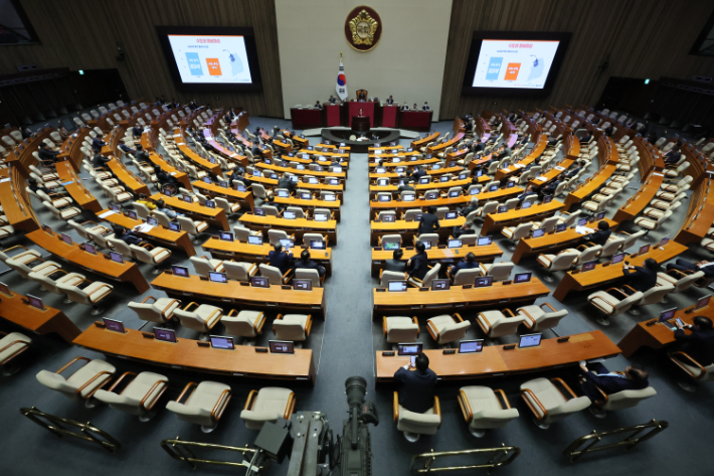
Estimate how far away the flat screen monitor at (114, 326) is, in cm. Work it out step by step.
Endpoints: (103, 317), (125, 331)
True span: about 40.3 cm
Span in the image = sqrt((125 - 103)^2 + (331 - 317)^2) = 26 px
Focal length: about 300 px
Depth = focal length * true span / span in the image = 300 * 40.3 / 26 = 465.0 cm
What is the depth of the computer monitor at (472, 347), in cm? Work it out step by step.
Endpoints: (459, 346), (482, 345)
True span: about 33.2 cm
Span in the image = sqrt((482 - 459)^2 + (346 - 345)^2) = 23 px
Depth = focal length * true span / span in the image = 300 * 33.2 / 23 = 433.0 cm
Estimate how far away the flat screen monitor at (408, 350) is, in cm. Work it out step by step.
Endpoints: (397, 349), (422, 348)
True span: about 35.6 cm
Span in the image = sqrt((422 - 397)^2 + (349 - 348)^2) = 25 px
Depth = focal length * true span / span in the image = 300 * 35.6 / 25 = 427.2 cm
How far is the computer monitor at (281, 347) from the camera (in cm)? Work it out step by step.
Endpoints: (269, 346), (293, 347)
True span: about 35.2 cm
Span in the image = sqrt((293 - 269)^2 + (347 - 346)^2) = 24 px
Depth = focal length * true span / span in the image = 300 * 35.2 / 24 = 440.0 cm
